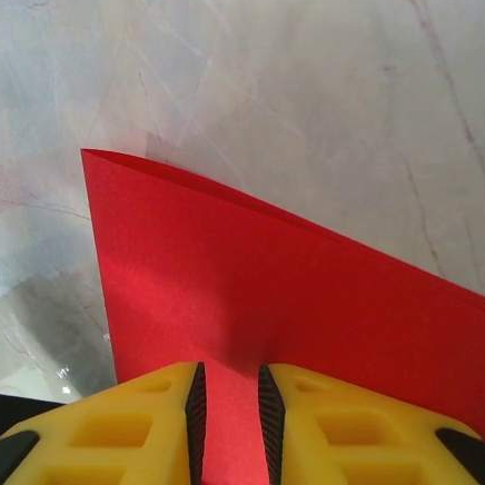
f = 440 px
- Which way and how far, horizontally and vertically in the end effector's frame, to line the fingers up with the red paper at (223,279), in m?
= left 0.003 and up 0.023
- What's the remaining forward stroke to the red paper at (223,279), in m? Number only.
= 0.006
